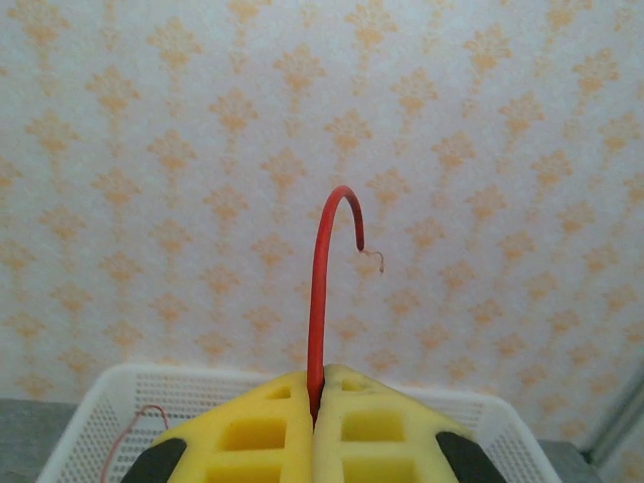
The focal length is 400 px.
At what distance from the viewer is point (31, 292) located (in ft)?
1.90

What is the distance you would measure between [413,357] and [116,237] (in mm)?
508

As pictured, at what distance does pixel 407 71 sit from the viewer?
18.55 inches

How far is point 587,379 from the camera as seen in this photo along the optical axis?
0.73 metres

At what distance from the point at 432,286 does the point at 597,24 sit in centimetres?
38.8

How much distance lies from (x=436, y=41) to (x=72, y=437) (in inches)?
26.62

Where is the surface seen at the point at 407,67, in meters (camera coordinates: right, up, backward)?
(0.107, 0.208, -0.469)

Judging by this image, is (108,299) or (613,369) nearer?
(108,299)

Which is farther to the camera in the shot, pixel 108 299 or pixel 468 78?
pixel 108 299

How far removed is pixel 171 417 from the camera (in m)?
0.67

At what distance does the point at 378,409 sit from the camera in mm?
71

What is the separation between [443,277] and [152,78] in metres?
0.48

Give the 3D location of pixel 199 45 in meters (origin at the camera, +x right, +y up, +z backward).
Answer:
(-0.133, 0.223, -0.446)

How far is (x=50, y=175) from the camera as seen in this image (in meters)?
0.50

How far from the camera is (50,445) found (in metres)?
0.61

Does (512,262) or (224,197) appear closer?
(224,197)

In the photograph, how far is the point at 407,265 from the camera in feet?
1.96
